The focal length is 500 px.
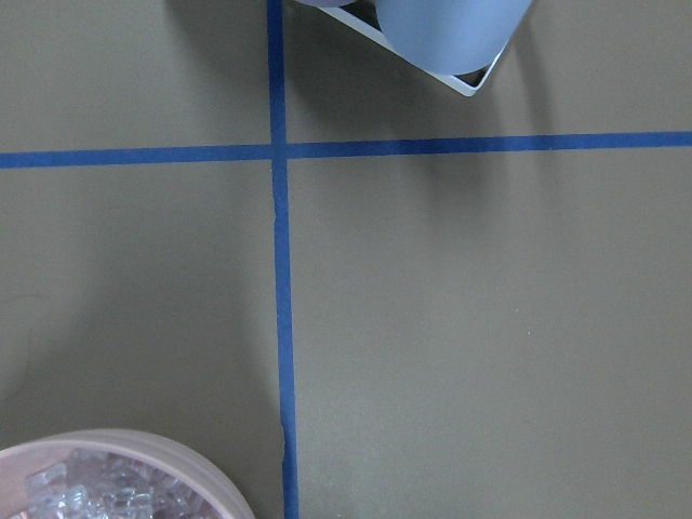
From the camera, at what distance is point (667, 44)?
0.337 metres

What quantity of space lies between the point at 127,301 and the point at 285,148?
0.146m

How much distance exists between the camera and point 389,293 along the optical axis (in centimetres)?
33.6

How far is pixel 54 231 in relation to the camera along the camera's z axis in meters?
0.330

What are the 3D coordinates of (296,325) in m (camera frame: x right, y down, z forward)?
(-0.034, 0.046, 0.335)

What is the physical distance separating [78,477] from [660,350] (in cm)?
38.0

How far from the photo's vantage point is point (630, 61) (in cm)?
33.7

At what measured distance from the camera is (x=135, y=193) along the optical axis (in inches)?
13.03

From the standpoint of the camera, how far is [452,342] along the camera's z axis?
0.337 meters

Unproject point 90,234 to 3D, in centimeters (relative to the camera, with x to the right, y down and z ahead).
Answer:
(-17.0, -1.6, 33.1)

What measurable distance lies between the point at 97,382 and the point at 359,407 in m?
0.175

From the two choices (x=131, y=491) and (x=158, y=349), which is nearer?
(x=131, y=491)

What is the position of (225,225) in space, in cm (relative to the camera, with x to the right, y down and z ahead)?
(-8.1, -2.2, 33.3)

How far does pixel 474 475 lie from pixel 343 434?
0.093 m

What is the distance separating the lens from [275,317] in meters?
0.334

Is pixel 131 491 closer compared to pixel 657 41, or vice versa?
pixel 131 491

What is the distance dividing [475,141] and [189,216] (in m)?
0.197

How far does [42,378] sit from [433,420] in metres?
0.262

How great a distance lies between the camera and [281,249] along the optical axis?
0.334 m

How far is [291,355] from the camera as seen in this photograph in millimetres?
335

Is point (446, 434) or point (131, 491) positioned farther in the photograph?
point (446, 434)
